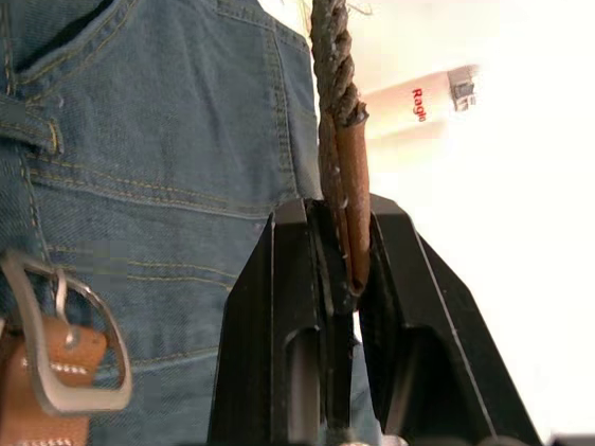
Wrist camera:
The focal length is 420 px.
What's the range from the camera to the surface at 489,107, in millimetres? 619 millimetres
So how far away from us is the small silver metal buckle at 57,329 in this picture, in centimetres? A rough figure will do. 12 centimetres
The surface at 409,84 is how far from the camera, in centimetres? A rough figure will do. 58 centimetres
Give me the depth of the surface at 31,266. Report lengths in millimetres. 127 millimetres
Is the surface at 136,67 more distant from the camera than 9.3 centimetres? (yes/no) Yes
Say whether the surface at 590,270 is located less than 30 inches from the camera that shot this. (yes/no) Yes
